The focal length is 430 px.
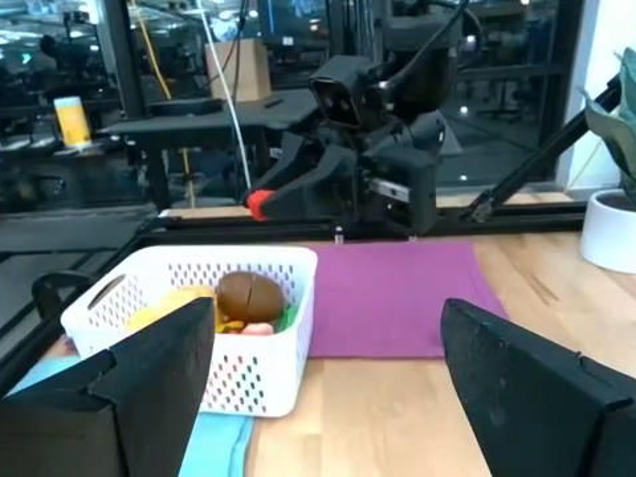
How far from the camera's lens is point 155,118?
3.337 ft

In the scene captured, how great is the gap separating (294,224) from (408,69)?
36.7 cm

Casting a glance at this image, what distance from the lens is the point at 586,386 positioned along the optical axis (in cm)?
6.6

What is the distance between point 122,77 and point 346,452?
1002 mm

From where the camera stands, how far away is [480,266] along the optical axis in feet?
1.801

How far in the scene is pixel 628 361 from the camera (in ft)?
1.252

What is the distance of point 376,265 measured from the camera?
552 mm

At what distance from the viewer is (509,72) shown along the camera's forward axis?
3222 millimetres

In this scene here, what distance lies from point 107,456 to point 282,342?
9.61 inches

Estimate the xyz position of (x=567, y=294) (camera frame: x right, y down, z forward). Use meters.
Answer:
(0.271, 0.061, 0.481)

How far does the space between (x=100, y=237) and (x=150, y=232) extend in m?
2.437

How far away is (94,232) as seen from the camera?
2880 millimetres

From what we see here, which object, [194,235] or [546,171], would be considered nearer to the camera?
[546,171]

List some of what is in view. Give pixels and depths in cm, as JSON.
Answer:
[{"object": "tupperware", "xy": [249, 378], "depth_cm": 31.0}]

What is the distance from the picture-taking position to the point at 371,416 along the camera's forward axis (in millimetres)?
333

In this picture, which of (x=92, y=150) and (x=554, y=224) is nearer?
(x=554, y=224)

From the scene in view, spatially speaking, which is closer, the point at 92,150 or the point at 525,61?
the point at 92,150

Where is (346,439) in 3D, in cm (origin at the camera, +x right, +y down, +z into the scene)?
(2.0, 14.7, 31.4)
